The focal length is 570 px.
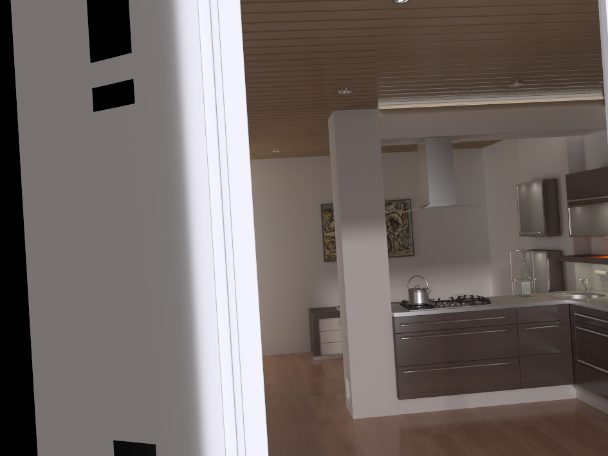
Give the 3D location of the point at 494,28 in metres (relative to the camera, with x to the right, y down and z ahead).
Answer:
(1.05, -1.10, 3.13)

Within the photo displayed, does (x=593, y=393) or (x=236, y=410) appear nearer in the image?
(x=236, y=410)

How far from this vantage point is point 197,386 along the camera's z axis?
1.47 meters

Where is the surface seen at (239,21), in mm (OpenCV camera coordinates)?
(-171, -549, 1519)

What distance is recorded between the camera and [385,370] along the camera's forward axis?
4997 millimetres

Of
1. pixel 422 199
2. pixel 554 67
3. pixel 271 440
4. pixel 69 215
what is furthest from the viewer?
pixel 422 199

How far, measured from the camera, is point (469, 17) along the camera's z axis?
2930 mm

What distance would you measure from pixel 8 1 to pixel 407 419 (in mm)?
4399

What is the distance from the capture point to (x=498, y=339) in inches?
197

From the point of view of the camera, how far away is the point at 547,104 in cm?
519

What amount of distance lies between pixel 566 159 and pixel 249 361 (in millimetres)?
5142

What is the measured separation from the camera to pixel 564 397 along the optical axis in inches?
202

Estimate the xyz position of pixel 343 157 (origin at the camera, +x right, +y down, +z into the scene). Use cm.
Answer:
(35, -61, 499)

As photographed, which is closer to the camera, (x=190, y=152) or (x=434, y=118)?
(x=190, y=152)

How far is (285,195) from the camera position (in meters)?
7.89

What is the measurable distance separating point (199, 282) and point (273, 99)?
319 cm

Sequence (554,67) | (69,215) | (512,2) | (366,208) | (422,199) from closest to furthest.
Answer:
(69,215), (512,2), (554,67), (366,208), (422,199)

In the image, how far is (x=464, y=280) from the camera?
808 centimetres

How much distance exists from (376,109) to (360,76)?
110 cm

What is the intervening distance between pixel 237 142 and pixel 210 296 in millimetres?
412

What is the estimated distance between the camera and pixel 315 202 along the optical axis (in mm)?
7925

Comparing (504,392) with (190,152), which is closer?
(190,152)

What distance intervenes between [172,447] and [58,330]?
0.41 m
